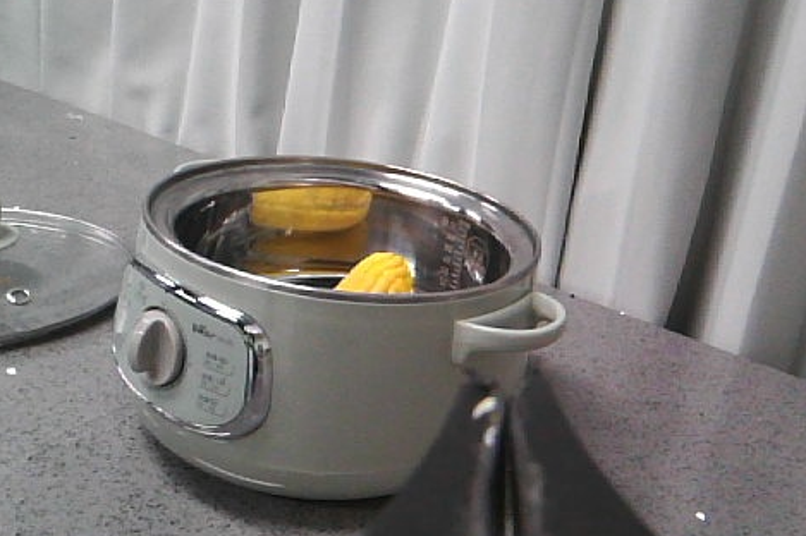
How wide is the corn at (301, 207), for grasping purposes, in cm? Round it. approximately 3cm
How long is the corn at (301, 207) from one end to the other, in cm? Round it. approximately 8cm
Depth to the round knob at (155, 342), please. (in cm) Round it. approximately 43cm
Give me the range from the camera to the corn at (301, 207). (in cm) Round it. approximately 61cm
